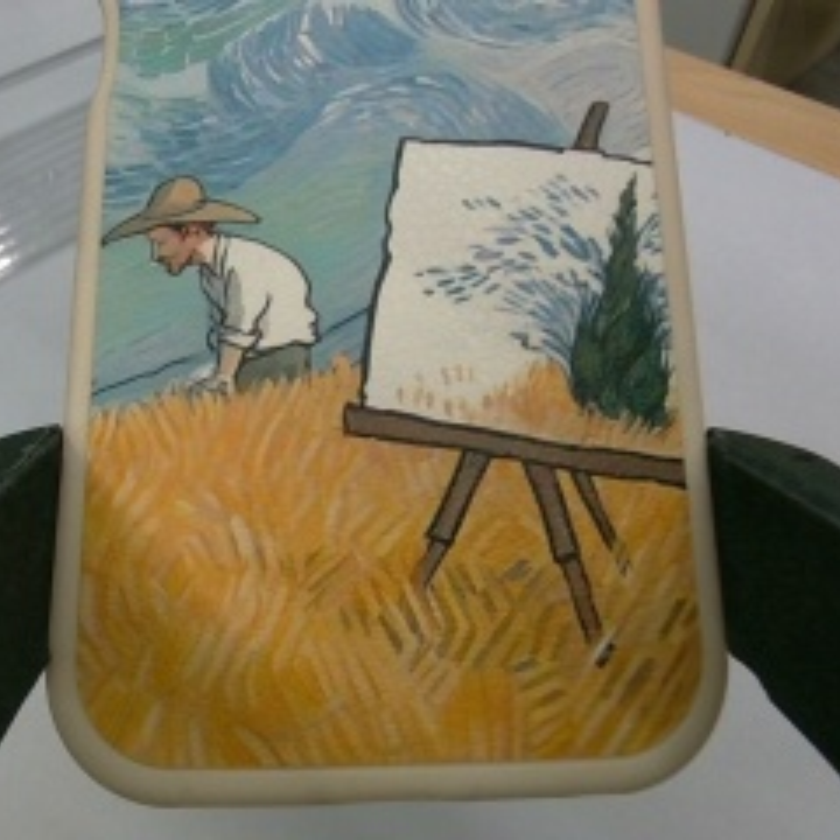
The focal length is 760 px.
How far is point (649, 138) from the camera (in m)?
0.090
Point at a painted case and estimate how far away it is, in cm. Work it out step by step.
Pixel: (383, 607)
Edge pixels: (68, 402), (698, 402)
Size in pixels = 698 - 68 = 630 px
True size ≈ 7.1 cm
Distance = focal length × true size / size in pixels = 760 × 7.1 / 630 = 8.6 cm
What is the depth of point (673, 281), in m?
0.086
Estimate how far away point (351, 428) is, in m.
0.082
